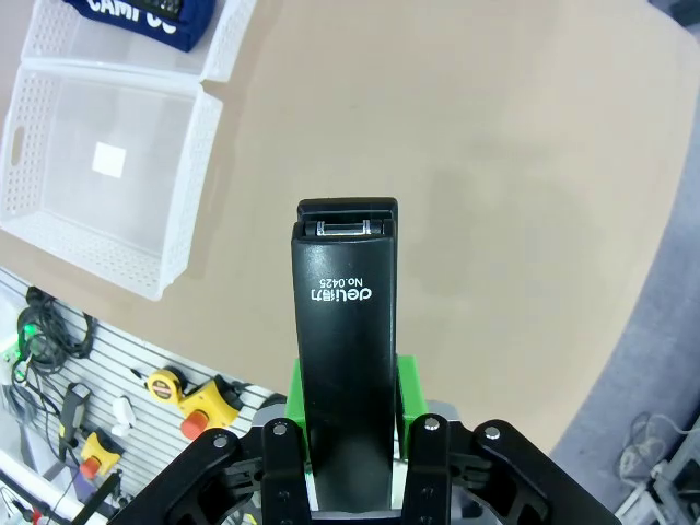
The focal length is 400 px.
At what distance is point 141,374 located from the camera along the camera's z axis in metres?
0.648

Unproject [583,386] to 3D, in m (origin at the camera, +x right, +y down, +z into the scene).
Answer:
(0.290, 0.144, 0.421)

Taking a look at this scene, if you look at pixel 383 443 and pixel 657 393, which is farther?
pixel 657 393

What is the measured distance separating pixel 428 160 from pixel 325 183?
104 mm

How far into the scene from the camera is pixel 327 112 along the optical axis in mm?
369

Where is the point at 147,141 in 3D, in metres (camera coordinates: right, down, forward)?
(-0.231, -0.146, 0.394)

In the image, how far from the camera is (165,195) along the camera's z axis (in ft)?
1.341

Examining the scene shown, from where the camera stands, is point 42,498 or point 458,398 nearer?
point 458,398

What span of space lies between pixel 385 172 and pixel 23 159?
1.517ft

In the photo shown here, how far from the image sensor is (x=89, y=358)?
66.0 cm

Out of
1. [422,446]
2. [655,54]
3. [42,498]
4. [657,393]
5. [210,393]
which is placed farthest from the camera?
[657,393]

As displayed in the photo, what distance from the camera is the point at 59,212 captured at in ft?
1.413

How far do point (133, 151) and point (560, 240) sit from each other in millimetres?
483

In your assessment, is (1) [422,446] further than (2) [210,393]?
No

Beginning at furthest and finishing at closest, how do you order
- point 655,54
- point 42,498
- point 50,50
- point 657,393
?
1. point 657,393
2. point 42,498
3. point 50,50
4. point 655,54

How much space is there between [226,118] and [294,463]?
37.0 centimetres

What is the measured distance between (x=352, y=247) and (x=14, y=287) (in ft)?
3.003

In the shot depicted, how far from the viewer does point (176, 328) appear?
0.458 m

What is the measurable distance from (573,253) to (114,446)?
93.4 cm

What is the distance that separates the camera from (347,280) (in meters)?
0.108

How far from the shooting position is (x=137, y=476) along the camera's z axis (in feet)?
2.424

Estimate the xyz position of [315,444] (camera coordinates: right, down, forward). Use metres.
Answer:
(-0.012, 0.057, 0.122)

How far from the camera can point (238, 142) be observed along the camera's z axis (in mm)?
387
